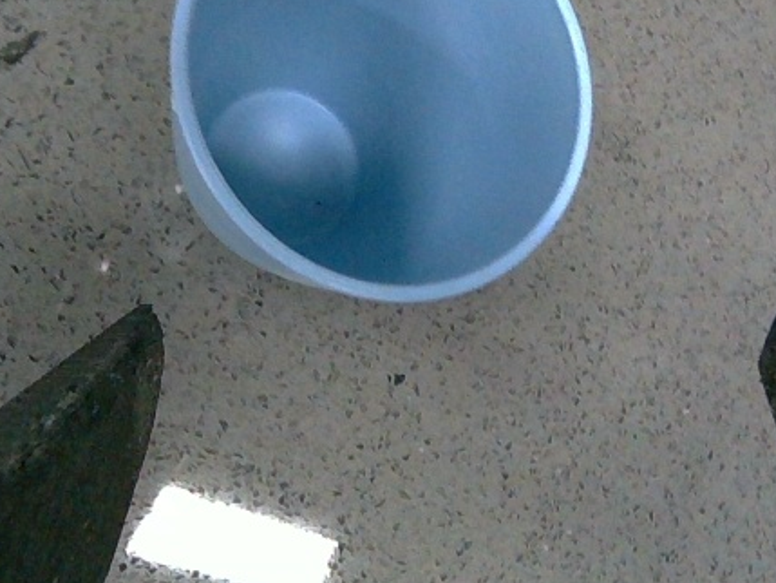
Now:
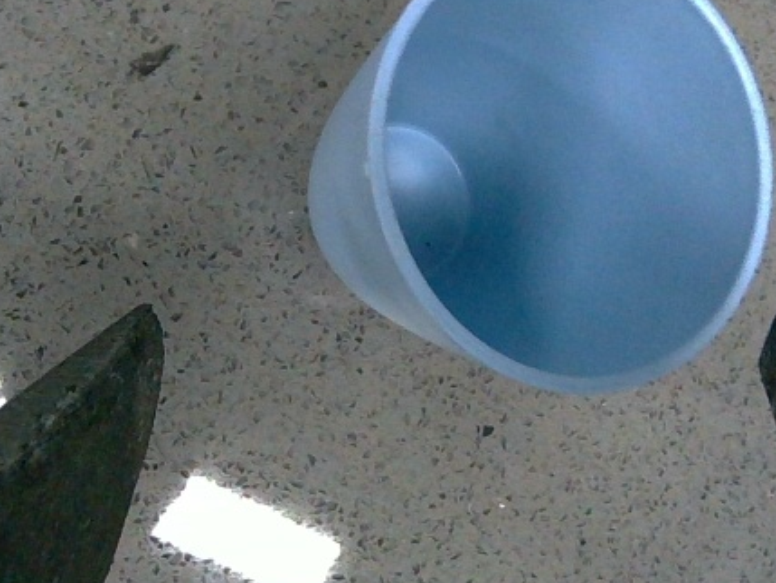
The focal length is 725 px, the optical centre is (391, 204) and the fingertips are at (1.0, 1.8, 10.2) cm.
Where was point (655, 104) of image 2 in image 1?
[487, 29]
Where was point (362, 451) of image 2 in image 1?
[274, 412]
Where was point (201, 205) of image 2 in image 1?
[84, 187]
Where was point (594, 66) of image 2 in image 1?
out of view
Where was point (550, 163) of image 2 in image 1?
[413, 104]
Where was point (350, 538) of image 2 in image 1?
[270, 497]
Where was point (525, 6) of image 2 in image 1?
out of view
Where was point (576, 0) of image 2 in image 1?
out of view
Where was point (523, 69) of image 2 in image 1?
[369, 13]
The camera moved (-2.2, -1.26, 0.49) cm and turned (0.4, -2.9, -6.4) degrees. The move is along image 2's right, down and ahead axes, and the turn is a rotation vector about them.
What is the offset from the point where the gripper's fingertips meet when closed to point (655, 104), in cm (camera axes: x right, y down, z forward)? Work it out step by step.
Match in image 1: (487, 29)
Lens distortion: small
Without the rotation = (487, 29) rotated by (-0.4, 2.9, 6.4) degrees = (543, 47)
Shift in x = 543 - 655 = -112 px
Pixels from centre = 543 - 391 = 152 px
Depth = (focal length * move right - pixels from centre * move ahead) / shift = (725 * (-2.2) - 152 * 0.49) / (-112) = (-1595 - 74.48) / (-112) = -1669.48 / (-112) = 14.9 cm
Right of the camera = (x - centre x) * depth / focal length = (655 - 391) * 14.9 / 725 = 5.4 cm
Down from the camera = (y - centre y) * depth / focal length = (104 - 204) * 14.9 / 725 = -2.1 cm
Offset = (right, down, depth) - fingertips = (5.4, -2.1, 14.9) - (1.0, 1.8, 10.2) = (4.4, -3.9, 4.7) cm
Is that point where the fingertips would close? no
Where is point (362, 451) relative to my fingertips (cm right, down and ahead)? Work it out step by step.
Match in image 1: (274, 412)
Lens distortion: small
Without the rotation = (274, 412) rotated by (-0.4, 2.9, 6.4) degrees = (289, 404)
Shift in x = 289 - 362 = -73 px
Pixels from centre = 289 - 391 = -102 px
Depth = (focal length * move right - pixels from centre * move ahead) / shift = (725 * (-2.2) - (-102) * 0.49) / (-73) = (-1595 - (-49.98)) / (-73) = -1545.02 / (-73) = 21.2 cm
Right of the camera = (x - centre x) * depth / focal length = (362 - 391) * 21.2 / 725 = -0.8 cm
Down from the camera = (y - centre y) * depth / focal length = (451 - 204) * 21.2 / 725 = 7.2 cm
Offset = (right, down, depth) - fingertips = (-0.8, 7.2, 21.2) - (1.0, 1.8, 10.2) = (-1.8, 5.4, 11.0) cm
Is that point where the fingertips would close? no
